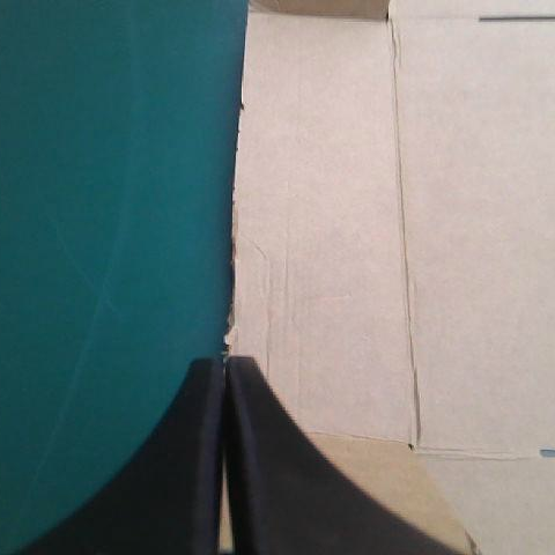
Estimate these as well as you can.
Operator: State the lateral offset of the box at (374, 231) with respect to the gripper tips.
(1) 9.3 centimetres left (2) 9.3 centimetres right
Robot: (2)
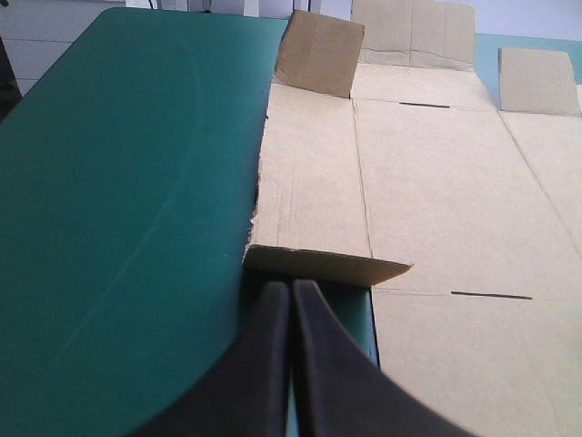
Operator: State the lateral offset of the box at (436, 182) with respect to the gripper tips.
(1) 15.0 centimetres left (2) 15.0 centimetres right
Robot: (2)
